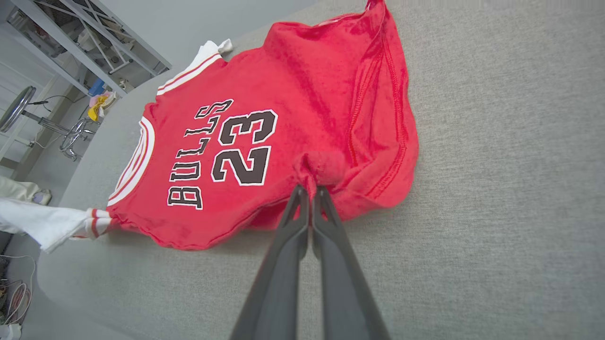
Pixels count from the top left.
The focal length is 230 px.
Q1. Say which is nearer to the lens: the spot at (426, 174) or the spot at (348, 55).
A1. the spot at (426, 174)

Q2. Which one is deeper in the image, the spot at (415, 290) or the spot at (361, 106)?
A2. the spot at (361, 106)

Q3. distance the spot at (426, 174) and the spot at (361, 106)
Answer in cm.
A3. 7.9 cm

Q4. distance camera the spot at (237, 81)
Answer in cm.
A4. 33.3 cm

